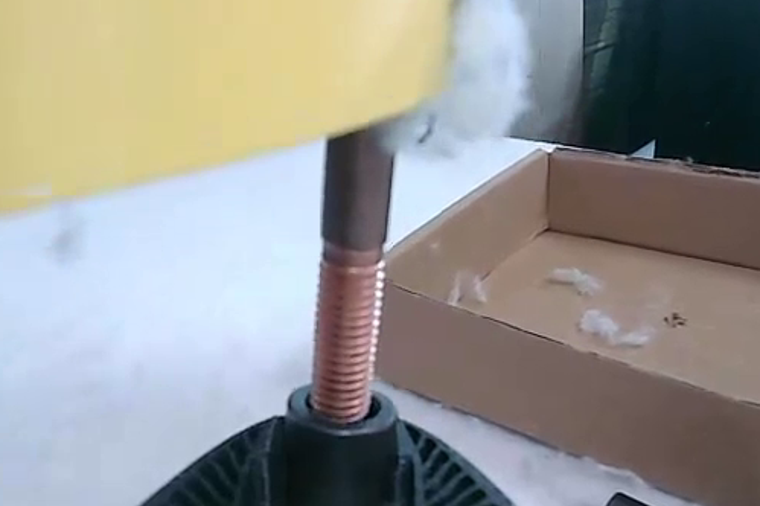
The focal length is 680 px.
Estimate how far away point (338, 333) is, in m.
0.113
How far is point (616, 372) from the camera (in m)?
0.191
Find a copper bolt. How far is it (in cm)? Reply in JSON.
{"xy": [360, 166], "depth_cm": 10.2}
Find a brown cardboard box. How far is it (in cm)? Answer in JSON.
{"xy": [715, 410], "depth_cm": 17.9}
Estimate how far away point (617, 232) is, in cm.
33.1
